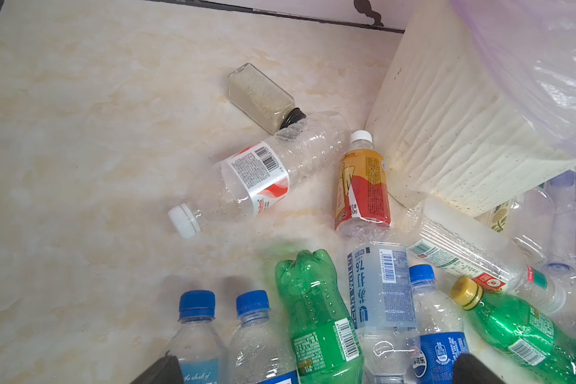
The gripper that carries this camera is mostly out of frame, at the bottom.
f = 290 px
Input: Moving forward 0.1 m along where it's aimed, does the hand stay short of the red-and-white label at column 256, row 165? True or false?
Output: True
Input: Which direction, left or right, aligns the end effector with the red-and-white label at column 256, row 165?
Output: Left
